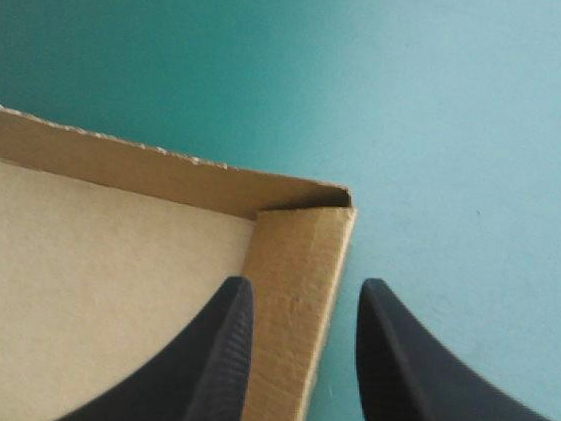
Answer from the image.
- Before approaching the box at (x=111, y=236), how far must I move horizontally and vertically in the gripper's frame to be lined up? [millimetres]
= 135 left; 88 down
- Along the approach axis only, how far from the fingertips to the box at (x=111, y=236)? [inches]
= 8.4
